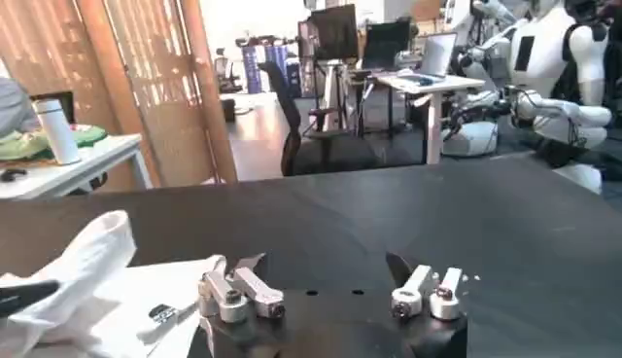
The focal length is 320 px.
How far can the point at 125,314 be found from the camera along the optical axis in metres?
0.36

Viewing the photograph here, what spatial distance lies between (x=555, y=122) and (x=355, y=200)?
4.817ft

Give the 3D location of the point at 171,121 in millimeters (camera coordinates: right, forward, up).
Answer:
(-1061, 2358, 466)

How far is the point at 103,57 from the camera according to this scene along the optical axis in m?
2.17

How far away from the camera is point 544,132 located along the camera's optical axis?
155.7 centimetres

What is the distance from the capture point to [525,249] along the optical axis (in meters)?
0.40

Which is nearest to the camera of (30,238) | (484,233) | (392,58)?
(484,233)

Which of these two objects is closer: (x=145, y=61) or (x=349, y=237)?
(x=349, y=237)

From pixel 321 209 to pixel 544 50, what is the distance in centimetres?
160.1

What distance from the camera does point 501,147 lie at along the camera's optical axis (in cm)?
280.5

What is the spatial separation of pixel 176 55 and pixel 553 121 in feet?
7.93

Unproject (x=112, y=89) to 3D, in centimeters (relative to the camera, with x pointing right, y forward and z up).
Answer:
(-145.0, 226.0, 67.3)

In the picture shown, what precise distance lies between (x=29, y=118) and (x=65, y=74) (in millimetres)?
862

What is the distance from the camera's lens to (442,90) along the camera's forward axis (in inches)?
61.52

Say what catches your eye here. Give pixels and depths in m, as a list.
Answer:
- shirt (92, 258): 0.313 m

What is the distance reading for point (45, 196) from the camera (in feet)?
2.73

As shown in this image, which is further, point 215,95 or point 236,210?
point 215,95

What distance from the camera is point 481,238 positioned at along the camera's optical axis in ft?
1.41
